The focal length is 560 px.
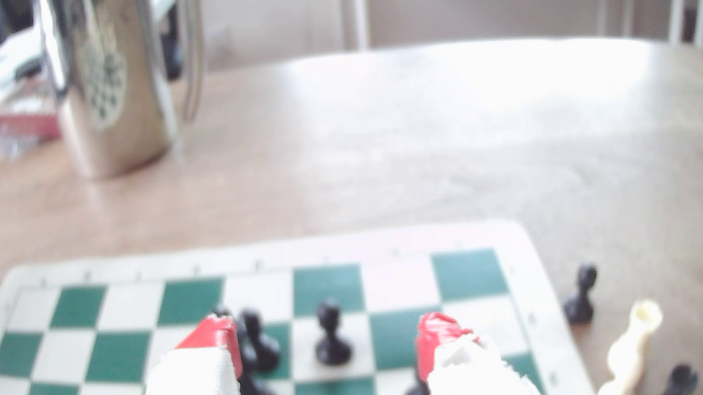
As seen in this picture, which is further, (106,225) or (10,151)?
(10,151)

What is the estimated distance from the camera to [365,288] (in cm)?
28.8

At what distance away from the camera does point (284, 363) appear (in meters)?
0.25

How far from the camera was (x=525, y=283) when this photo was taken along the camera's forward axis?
281mm

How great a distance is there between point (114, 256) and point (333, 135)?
19.2 cm

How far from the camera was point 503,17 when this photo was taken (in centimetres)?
240.6

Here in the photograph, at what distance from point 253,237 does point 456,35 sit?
2313 millimetres

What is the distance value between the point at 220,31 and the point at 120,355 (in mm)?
2209

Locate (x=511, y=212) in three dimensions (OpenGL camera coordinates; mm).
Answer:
(99, -9, -333)

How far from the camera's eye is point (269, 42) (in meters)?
2.32

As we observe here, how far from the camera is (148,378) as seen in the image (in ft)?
0.80

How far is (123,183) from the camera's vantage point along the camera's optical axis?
39.5cm

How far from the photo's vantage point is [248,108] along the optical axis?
0.48 meters

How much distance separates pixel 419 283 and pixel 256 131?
0.22m

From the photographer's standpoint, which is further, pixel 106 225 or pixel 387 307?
pixel 106 225

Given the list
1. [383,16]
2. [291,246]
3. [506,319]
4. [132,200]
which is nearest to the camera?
[506,319]

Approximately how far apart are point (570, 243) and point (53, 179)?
1.318 ft

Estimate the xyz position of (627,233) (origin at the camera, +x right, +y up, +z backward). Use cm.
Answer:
(17.1, -2.1, -30.9)

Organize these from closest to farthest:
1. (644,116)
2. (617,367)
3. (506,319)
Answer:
(617,367) < (506,319) < (644,116)

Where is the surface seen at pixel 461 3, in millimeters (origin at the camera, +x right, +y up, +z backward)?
(493, 890, -2348)

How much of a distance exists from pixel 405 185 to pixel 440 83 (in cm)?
17.5

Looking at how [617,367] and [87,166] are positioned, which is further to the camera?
[87,166]

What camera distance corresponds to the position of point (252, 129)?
448mm
